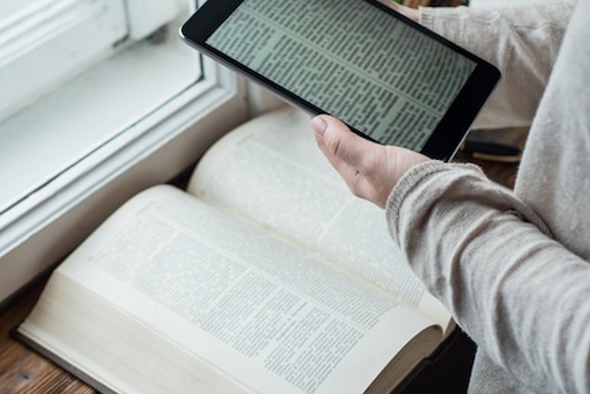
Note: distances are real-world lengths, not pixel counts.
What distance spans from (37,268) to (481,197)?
46cm

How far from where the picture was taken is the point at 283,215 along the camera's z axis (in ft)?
2.90

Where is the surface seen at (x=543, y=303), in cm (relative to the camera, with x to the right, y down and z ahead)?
(15, 6, 54)

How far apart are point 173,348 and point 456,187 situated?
297mm

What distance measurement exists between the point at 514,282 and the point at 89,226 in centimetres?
49

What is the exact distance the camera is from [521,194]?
60 cm

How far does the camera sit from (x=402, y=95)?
72cm

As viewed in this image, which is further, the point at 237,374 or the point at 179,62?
the point at 179,62

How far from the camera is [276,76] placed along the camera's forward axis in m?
0.71

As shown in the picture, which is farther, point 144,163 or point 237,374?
point 144,163

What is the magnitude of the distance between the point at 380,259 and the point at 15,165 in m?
0.38

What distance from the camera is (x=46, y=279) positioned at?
0.88 metres

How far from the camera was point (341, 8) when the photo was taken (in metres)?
0.75

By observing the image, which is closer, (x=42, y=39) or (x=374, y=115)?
(x=374, y=115)

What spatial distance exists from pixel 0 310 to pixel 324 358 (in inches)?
13.1

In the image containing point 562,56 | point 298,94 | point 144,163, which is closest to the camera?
point 562,56

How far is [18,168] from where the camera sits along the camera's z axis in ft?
2.96

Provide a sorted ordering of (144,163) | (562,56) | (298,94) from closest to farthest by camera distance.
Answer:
(562,56) < (298,94) < (144,163)

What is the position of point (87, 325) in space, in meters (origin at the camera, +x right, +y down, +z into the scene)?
(-0.19, 0.12, 0.80)

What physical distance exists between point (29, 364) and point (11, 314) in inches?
2.7

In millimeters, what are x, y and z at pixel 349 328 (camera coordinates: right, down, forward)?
(46, 111, 754)

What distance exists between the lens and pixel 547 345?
1.76 feet

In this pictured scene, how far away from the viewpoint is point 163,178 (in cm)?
95
